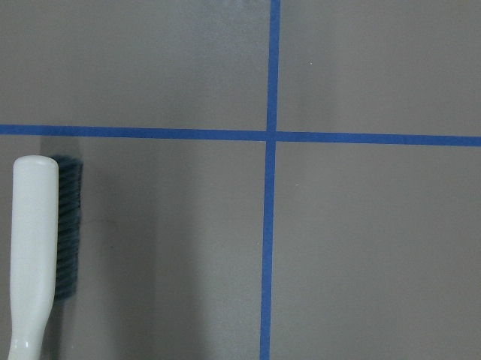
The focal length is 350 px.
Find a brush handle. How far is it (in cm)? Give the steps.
Location: (35, 172)
Opposite edges: (10, 257), (55, 258)
Span in pixels = √((55 − 10)² + (258 − 257)²) = 45 px
Real span ≈ 3.6 cm
Distance = focal length × real span ÷ span in pixels = 350 × 3.6 ÷ 45 = 28.0 cm
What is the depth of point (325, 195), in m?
0.351
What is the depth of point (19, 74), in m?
0.343
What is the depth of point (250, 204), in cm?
35.0
